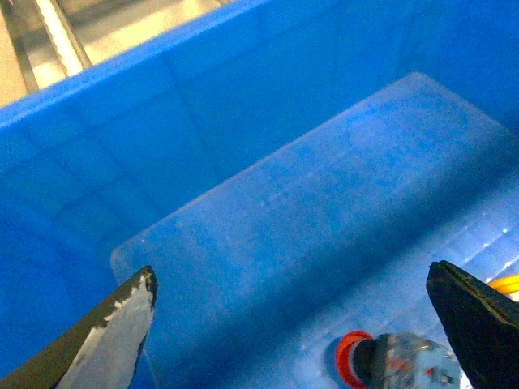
**Question:** Where do I need to move, side to side and up and down, to be pointing at the yellow button at (504,284), in centimetres? Positive means right and up.
**Answer:** [17, -11]

**Question:** What planar nudge makes the fingers point straight at the red button at (389,363), in centimetres? Count right and up as positive.
**Answer:** [6, -10]

**Question:** Determine the axial distance between the fingertips and the red button at (389,363). I need it in centimetres.
**Answer:** 4

**Question:** How far must I push the gripper forward so the fingertips line up with the yellow button at (504,284), in centimetres?
**Answer:** 11

